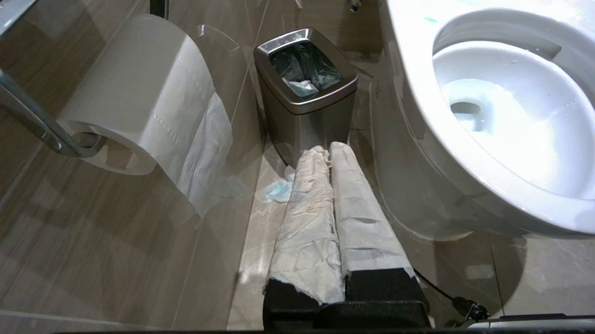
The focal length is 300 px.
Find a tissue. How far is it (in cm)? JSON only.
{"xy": [145, 101], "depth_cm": 20.1}
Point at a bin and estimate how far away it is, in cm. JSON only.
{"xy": [308, 119], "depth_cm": 66.0}
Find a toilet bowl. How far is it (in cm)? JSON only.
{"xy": [482, 89], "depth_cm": 65.2}
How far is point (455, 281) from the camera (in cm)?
71.5
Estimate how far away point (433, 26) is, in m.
0.53
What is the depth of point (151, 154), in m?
0.20
